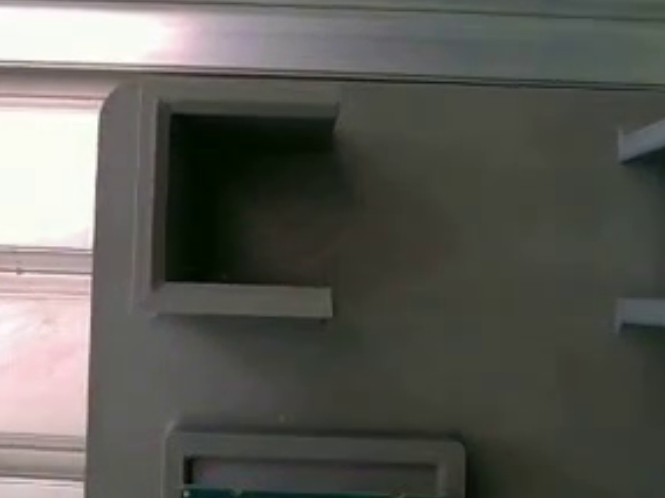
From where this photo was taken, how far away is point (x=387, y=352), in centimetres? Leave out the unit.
19.1
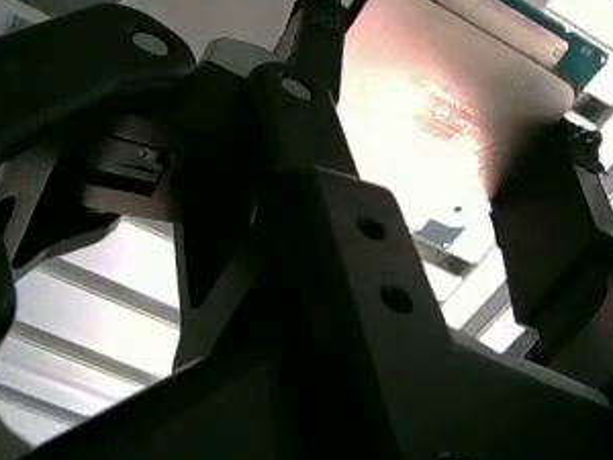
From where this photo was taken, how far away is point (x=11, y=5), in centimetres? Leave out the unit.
20.4
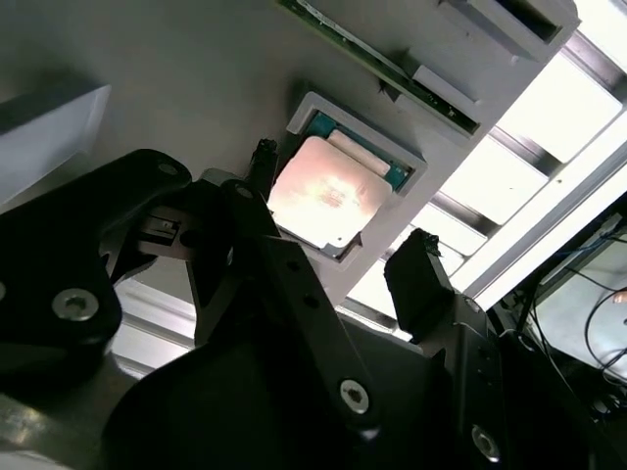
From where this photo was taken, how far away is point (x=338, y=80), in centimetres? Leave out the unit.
15.1
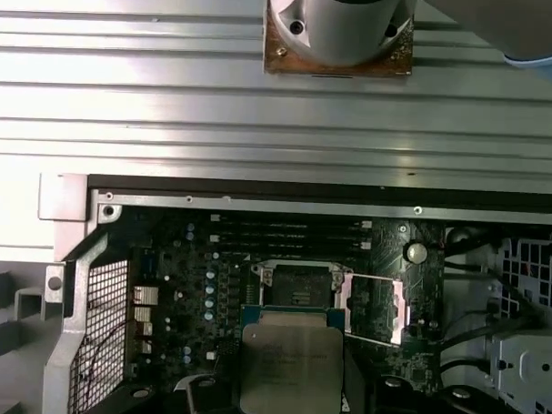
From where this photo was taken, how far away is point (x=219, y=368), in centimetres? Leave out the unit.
12.5
